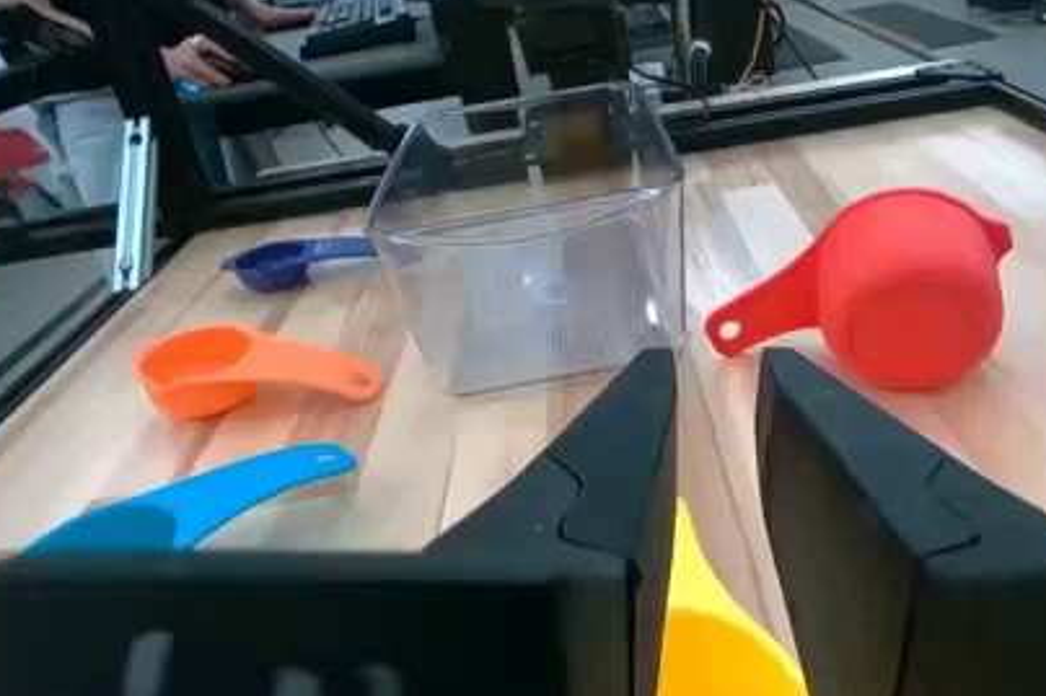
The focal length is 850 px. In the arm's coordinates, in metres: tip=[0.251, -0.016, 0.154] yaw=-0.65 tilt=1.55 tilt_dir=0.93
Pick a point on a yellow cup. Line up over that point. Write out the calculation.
Yellow cup: pixel (721, 627)
Going straight down, the gripper lands: below the picture
Error right in the picture ≈ -0.008 m
Error up in the picture ≈ 0.078 m
Picture right, in the arm's axes = (cos(yaw), sin(yaw)) = (cos(-0.65), sin(-0.65)) = (0.796, -0.605)
Picture up, in the arm's axes = (-sin(yaw), cos(yaw)) = (0.605, 0.796)
Move = error right × picture right + error up × picture up = -0.008 × (0.796, -0.605) + 0.078 × (0.605, 0.796) = (0.041, 0.067) m
Goal = tip + move = (0.251, -0.016) + (0.041, 0.067) = (0.292, 0.051) m
Length of the move = √(0.041² + 0.067²) = 0.079 m
Lined up already (within 0.02 m)? 0.079 ≥ 0.02, so no
